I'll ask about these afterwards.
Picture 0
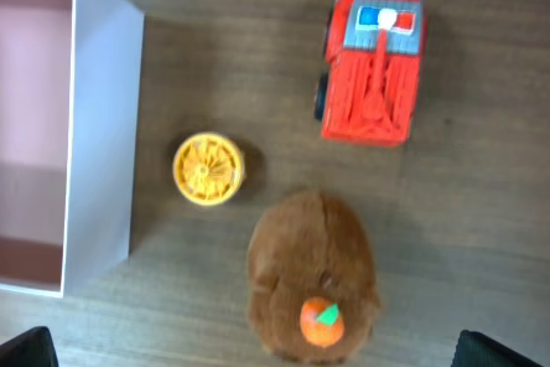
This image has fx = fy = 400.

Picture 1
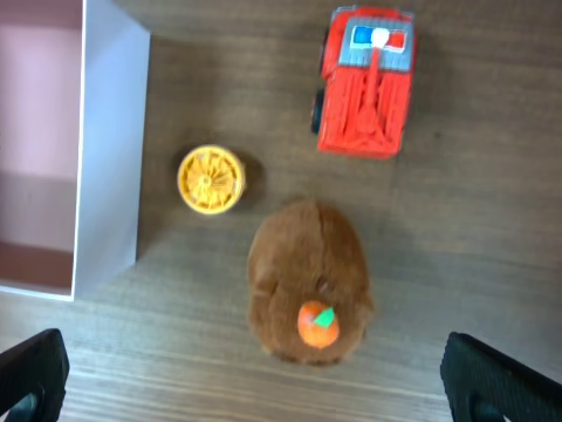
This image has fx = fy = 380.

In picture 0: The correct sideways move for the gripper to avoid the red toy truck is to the left.
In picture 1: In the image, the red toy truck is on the right.
